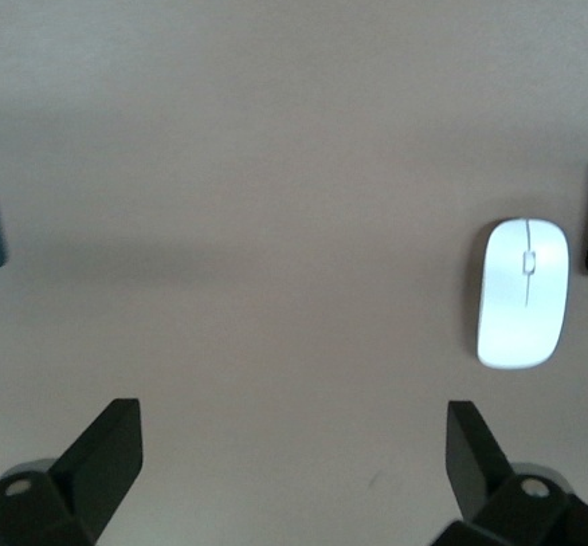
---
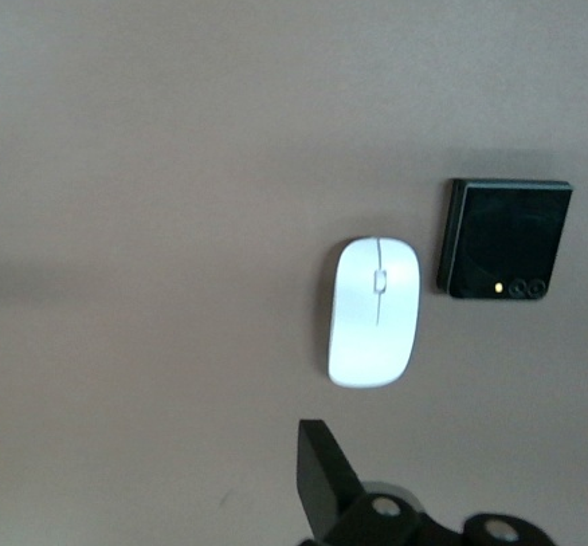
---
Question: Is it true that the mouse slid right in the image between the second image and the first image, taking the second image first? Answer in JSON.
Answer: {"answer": "yes"}

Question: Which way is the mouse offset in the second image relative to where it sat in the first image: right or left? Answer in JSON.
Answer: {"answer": "left"}

